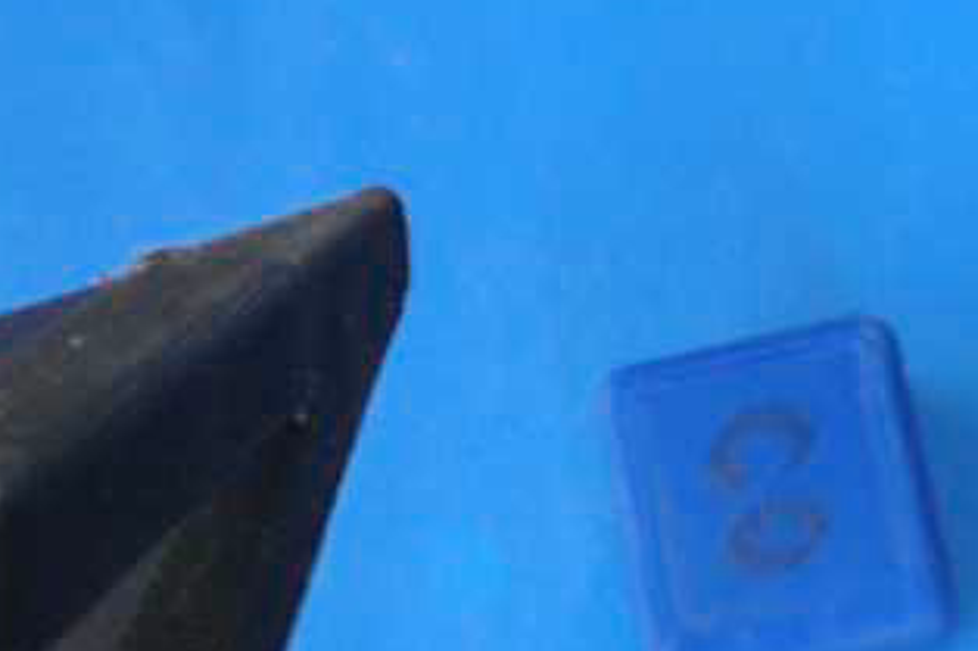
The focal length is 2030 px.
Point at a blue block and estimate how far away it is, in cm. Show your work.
Location: (777, 496)
Endpoints: (633, 540), (925, 477)
Size in the image = √((925 - 633)² + (540 - 477)²) = 299 px
Actual size ≈ 3.8 cm
Distance from the camera = focal length × actual size / size in the image = 2030 × 3.8 / 299 = 25.8 cm
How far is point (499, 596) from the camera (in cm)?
29.6
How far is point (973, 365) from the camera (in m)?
0.301
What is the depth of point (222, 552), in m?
0.128
